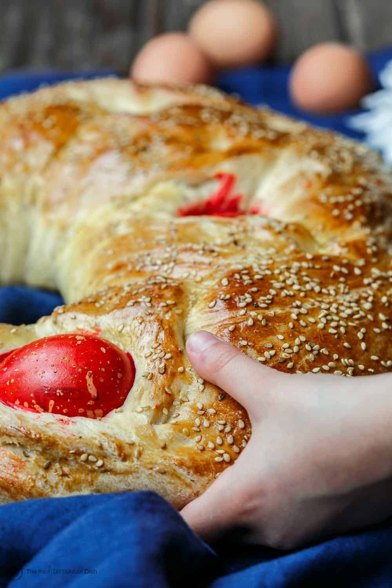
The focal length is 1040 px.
**Question:** The brown egg at [171, 61] is how far from the camera, in inches? Just the number.
**Answer:** 26.0

